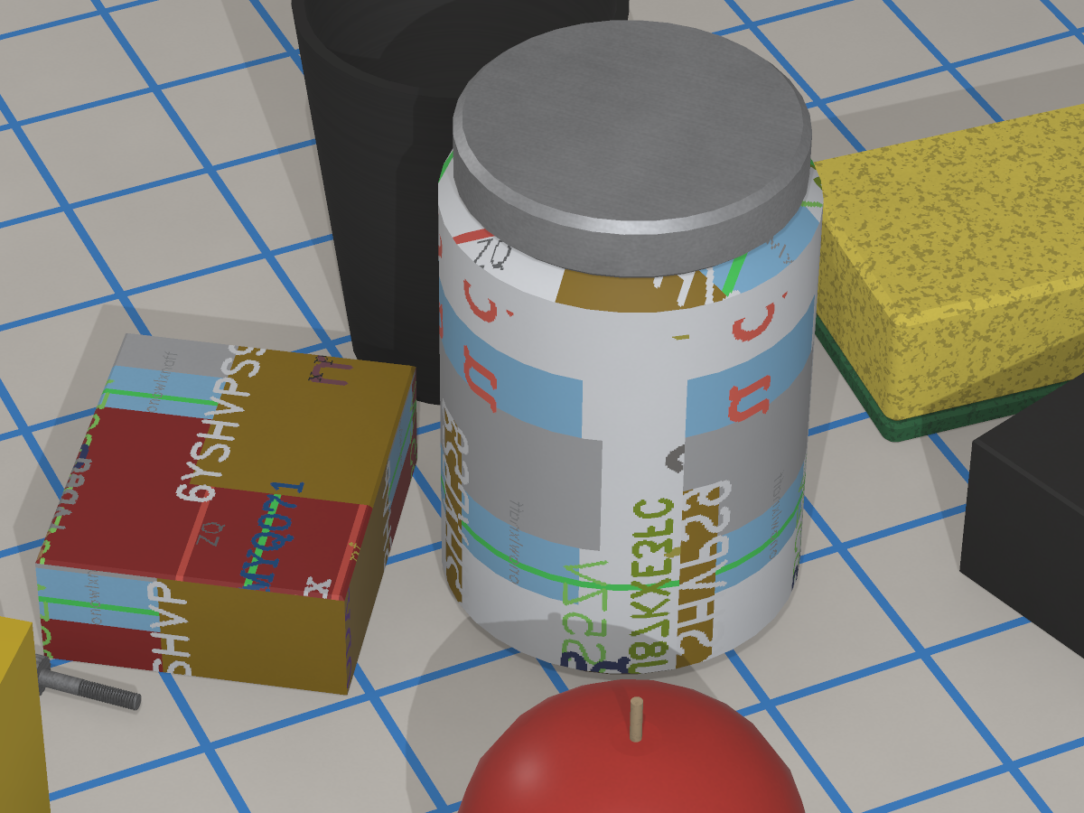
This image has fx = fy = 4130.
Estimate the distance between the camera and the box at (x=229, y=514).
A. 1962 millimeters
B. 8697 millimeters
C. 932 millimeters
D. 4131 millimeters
C. 932 millimeters
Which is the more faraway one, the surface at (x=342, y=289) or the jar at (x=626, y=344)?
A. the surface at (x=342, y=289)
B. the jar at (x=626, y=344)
A. the surface at (x=342, y=289)
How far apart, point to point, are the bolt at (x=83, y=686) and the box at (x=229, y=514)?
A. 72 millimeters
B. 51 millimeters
B. 51 millimeters
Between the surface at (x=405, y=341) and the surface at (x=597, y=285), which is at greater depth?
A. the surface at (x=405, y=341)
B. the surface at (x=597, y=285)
A. the surface at (x=405, y=341)
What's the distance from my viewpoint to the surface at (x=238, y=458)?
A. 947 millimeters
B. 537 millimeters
A. 947 millimeters
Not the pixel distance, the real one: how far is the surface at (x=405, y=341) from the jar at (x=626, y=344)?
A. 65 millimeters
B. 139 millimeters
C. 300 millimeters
B. 139 millimeters
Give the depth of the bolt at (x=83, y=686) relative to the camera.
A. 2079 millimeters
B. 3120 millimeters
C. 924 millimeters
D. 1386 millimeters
C. 924 millimeters
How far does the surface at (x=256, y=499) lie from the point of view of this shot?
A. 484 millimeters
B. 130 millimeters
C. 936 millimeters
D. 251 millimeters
C. 936 millimeters
